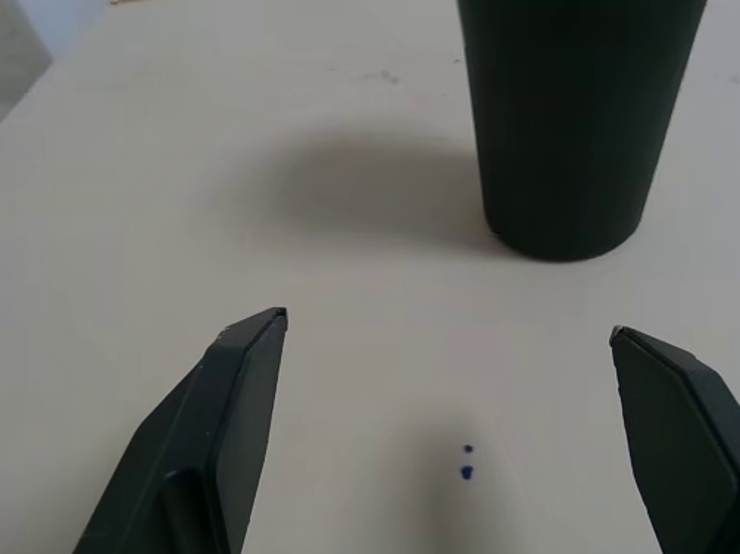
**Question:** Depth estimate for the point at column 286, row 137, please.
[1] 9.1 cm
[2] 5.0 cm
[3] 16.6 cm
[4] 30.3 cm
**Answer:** 4

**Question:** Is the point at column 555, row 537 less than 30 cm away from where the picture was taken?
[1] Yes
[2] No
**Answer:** 1

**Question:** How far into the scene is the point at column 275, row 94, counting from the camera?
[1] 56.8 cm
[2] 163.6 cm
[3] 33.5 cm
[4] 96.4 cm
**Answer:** 3

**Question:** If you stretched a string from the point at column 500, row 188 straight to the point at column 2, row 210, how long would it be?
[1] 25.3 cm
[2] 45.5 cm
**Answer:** 1

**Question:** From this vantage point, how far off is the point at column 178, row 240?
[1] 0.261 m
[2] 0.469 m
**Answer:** 1

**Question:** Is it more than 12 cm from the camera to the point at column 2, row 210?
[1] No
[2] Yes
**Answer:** 2

